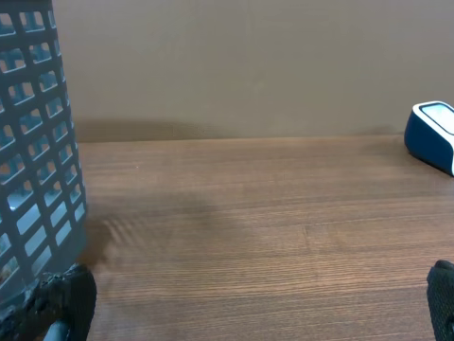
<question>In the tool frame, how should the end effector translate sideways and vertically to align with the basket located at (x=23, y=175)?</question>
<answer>Left by 18.9 centimetres, down by 3.4 centimetres.</answer>
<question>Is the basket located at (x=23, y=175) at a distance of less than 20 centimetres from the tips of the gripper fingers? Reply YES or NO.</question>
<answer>NO.</answer>
